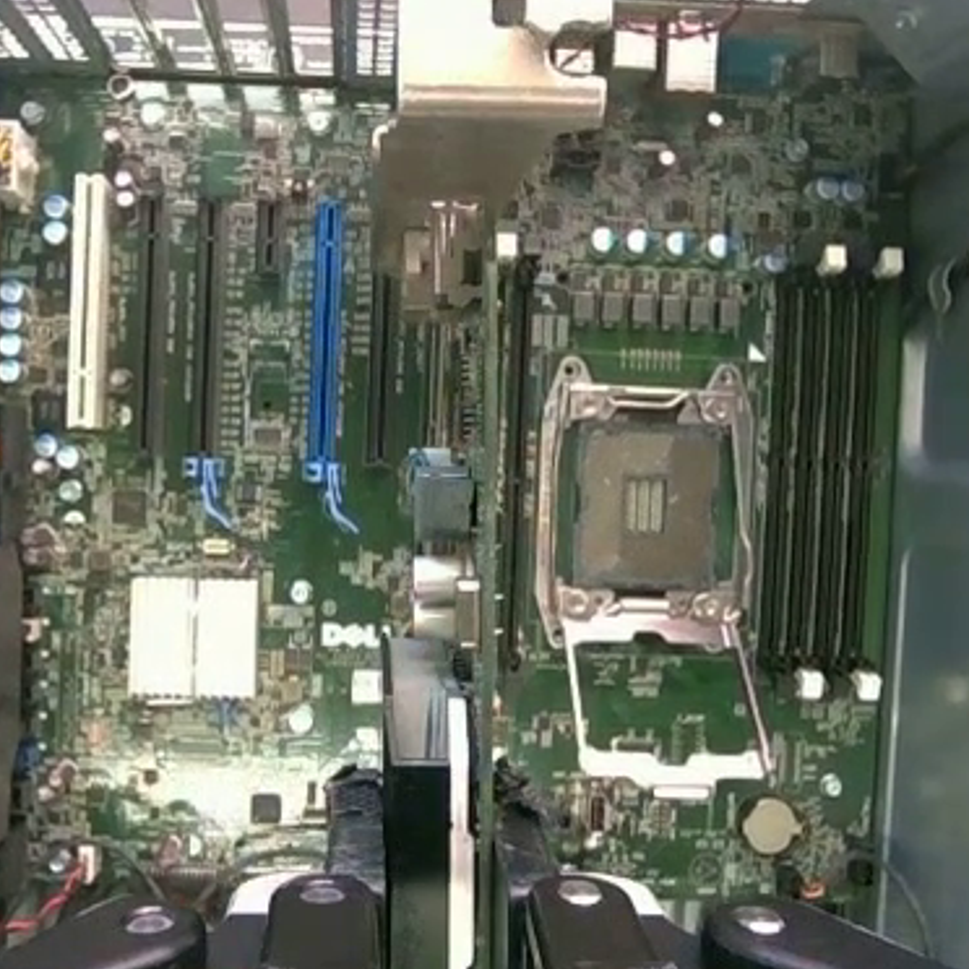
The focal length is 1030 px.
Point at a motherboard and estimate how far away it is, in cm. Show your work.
Pixel: (253, 428)
Endpoints: (31, 445), (888, 483)
Size in pixels = √((888 - 31)² + (483 - 445)²) = 858 px
Actual size ≈ 30.3 cm
Distance from the camera = focal length · actual size / size in pixels = 1030 · 30.3 / 858 = 36.4 cm
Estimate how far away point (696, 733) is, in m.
0.369
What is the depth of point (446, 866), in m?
0.131
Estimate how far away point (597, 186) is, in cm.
36.3
